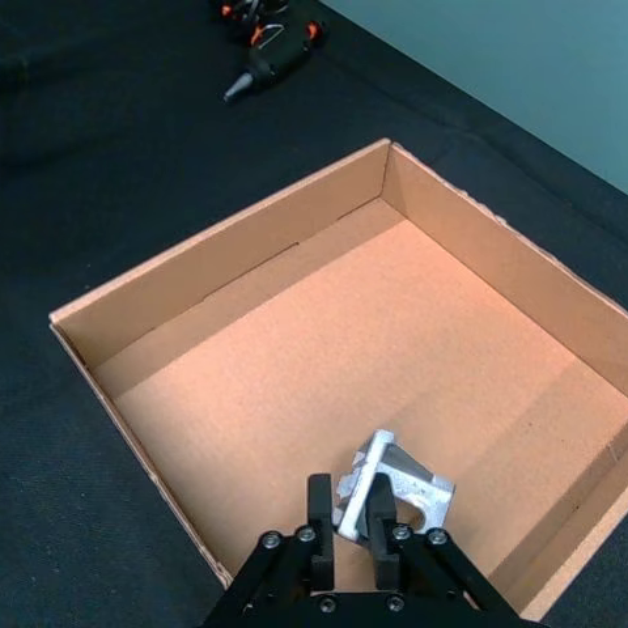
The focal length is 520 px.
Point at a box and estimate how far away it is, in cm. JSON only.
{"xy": [366, 300], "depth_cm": 27.5}
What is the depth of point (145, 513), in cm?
20.9
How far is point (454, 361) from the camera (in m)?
0.257
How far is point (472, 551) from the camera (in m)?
0.206
